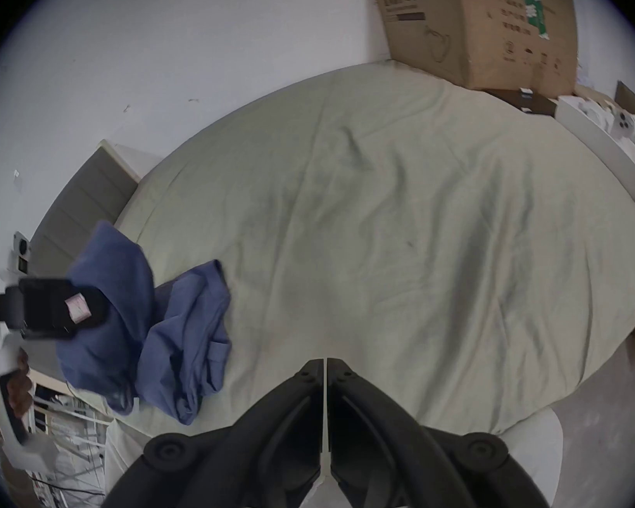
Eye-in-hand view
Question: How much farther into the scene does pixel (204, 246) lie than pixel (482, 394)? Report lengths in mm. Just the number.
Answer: 200

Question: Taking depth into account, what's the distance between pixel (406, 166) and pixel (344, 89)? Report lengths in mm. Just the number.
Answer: 451

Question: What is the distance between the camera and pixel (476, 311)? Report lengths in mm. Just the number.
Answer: 145

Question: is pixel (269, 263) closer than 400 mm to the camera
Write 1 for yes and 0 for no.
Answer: 1

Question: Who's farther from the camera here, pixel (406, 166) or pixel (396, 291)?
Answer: pixel (406, 166)

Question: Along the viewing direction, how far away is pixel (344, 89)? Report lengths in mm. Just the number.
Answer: 526

